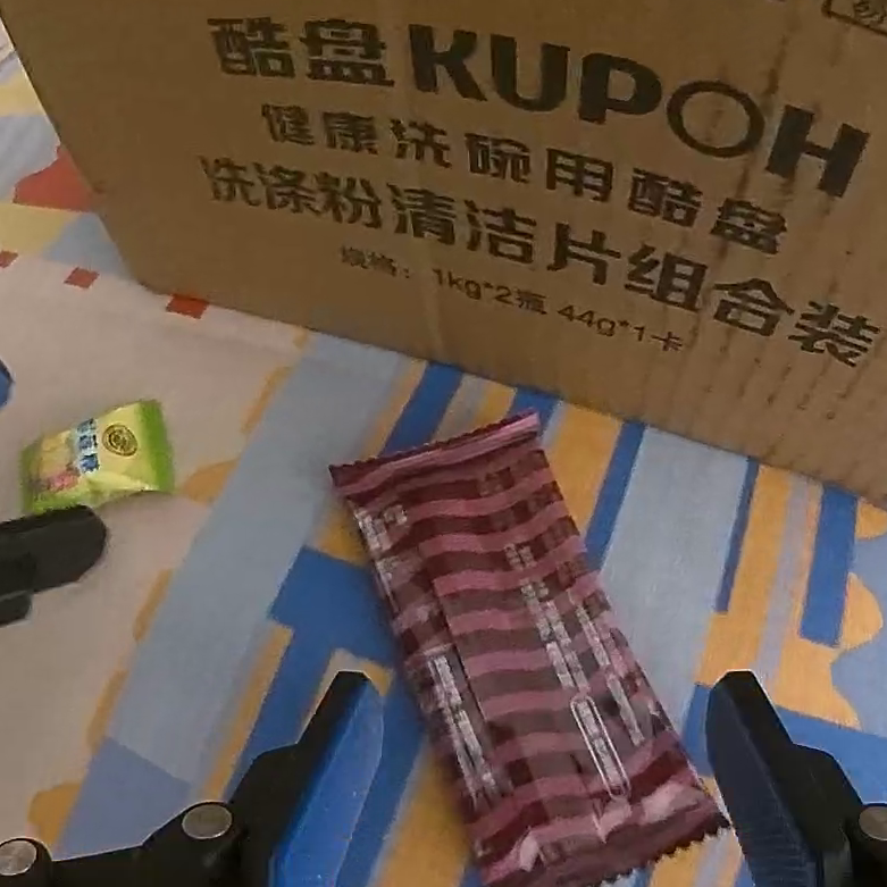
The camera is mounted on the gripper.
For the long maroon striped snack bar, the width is 0.041 m.
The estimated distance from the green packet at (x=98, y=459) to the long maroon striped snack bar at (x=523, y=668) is 0.108 m.
